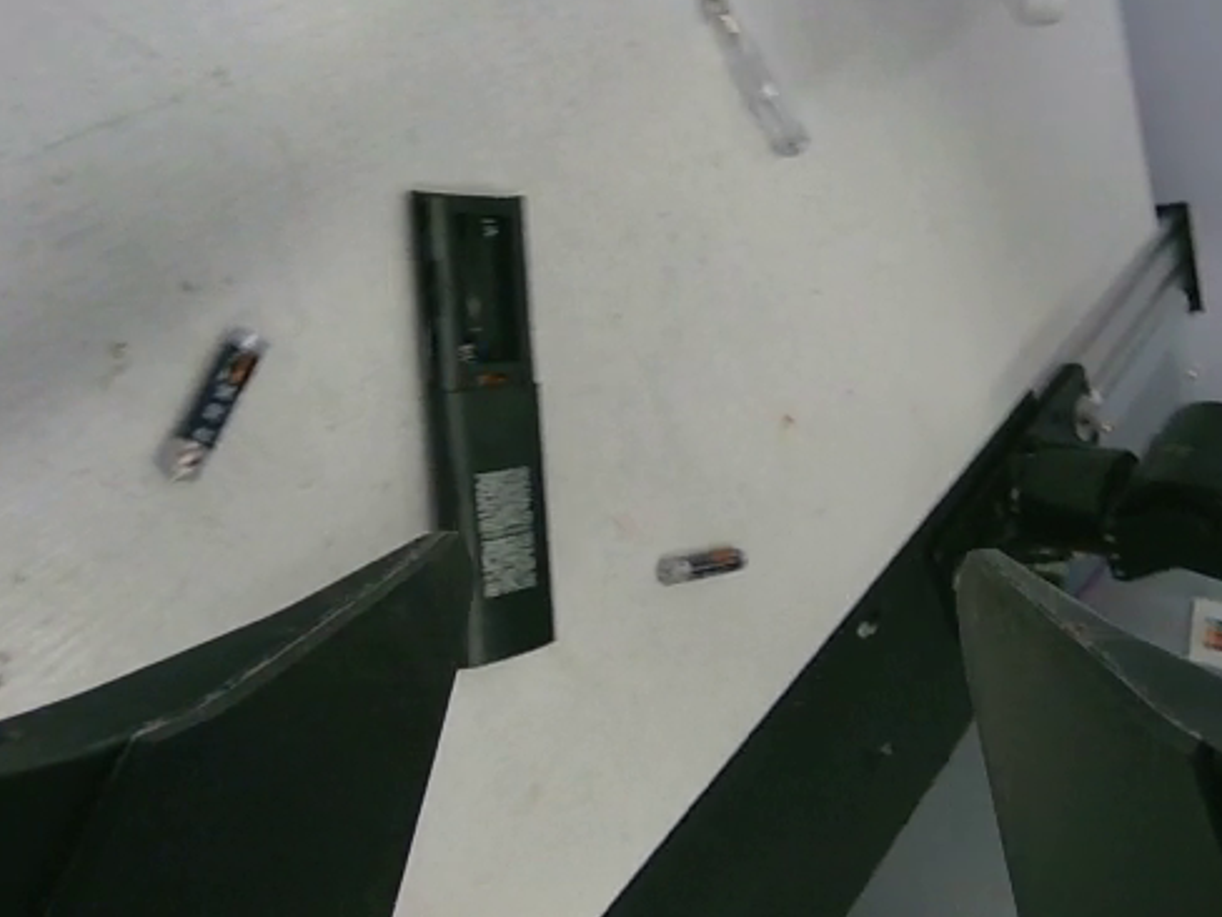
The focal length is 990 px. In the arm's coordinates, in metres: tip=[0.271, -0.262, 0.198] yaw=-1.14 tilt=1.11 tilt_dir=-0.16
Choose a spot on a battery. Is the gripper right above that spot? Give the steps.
Battery: at (206, 417)
Spot straight below the gripper: (245, 490)
Error right in the image: about -0.012 m
Error up in the image: about 0.021 m
Image right, in the arm's axes = (cos(yaw), sin(yaw)) = (cos(-1.14), sin(-1.14)) = (0.418, -0.909)
Image up, in the arm's axes = (-sin(yaw), cos(yaw)) = (0.909, 0.418)
Move = error right * image right + error up * image up = -0.012 * (0.418, -0.909) + 0.021 * (0.909, 0.418) = (0.014, 0.020) m
Target = tip + move = (0.271, -0.262) + (0.014, 0.020) = (0.285, -0.242) m
Distance to move = sqrt(0.014^2 + 0.020^2) = 0.024 m
Lined up (within 0.02 m)? 0.024 >= 0.02, so no
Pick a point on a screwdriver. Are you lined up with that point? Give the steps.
Screwdriver: at (752, 76)
Spot straight below the gripper: (245, 490)
Error right in the image: about 0.200 m
Error up in the image: about 0.161 m
Image right, in the arm's axes = (cos(yaw), sin(yaw)) = (cos(-1.14), sin(-1.14)) = (0.418, -0.909)
Image up, in the arm's axes = (-sin(yaw), cos(yaw)) = (0.909, 0.418)
Move = error right * image right + error up * image up = 0.200 * (0.418, -0.909) + 0.161 * (0.909, 0.418) = (0.230, -0.115) m
Target = tip + move = (0.271, -0.262) + (0.230, -0.115) = (0.501, -0.377) m
Distance to move = sqrt(0.230^2 + (-0.115)^2) = 0.257 m
Lined up (within 0.02 m)? 0.257 >= 0.02, so no
